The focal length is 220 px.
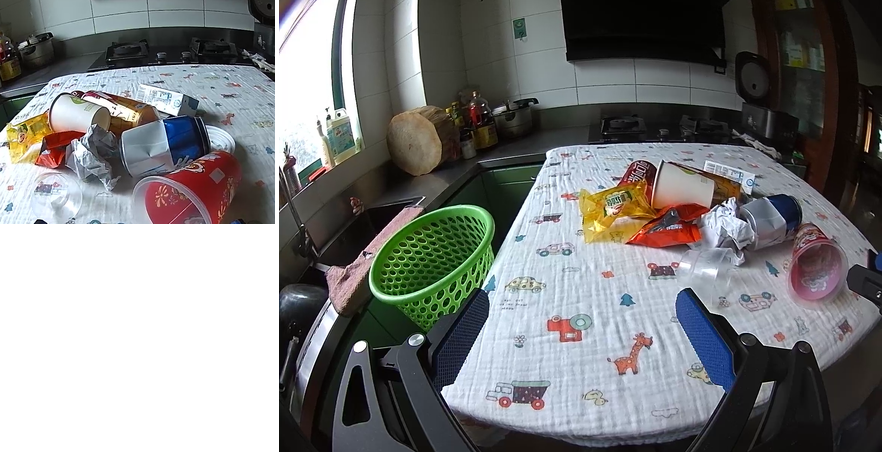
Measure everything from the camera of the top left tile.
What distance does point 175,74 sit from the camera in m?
0.701

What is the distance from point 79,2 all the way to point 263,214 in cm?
137.8

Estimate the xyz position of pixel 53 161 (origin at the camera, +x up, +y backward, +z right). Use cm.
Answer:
(-6.5, -28.4, -11.7)

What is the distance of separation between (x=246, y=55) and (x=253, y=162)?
0.885 meters

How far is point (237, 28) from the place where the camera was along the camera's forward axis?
3.970 feet

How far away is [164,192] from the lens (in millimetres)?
227

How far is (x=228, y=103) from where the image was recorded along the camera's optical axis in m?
0.483

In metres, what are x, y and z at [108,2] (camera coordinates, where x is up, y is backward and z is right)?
(0.673, -1.208, -0.169)

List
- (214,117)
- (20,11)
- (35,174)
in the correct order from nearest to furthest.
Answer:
(35,174) → (214,117) → (20,11)

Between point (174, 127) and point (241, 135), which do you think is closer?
point (174, 127)

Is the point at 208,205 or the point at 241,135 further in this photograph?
the point at 241,135

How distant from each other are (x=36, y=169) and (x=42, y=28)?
1238 mm

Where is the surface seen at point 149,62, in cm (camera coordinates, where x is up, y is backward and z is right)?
(22.5, -97.3, 5.4)

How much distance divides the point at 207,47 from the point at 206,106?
624mm

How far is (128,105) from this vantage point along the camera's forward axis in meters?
0.357

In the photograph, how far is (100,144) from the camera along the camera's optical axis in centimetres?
27.6

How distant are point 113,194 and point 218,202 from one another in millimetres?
148

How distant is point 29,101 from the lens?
92.0 centimetres

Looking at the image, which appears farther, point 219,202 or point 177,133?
point 177,133

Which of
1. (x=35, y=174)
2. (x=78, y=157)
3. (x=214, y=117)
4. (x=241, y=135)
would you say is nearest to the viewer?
(x=78, y=157)

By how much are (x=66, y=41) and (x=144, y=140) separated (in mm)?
1239

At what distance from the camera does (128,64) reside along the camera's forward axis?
1006mm

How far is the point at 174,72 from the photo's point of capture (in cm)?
72.6
